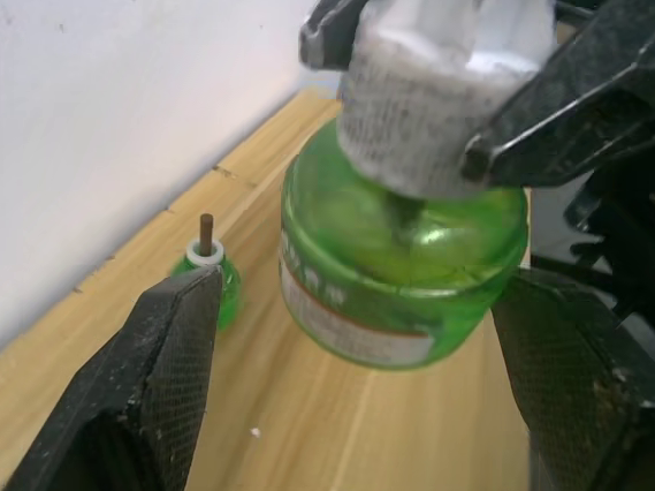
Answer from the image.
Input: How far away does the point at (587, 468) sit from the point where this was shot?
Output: 6.4 cm
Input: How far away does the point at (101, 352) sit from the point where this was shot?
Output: 6.7 cm
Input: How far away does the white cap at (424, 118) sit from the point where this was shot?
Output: 6.3 cm
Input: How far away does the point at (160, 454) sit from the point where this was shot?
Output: 6.1 cm
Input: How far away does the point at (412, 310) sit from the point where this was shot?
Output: 7.9 cm
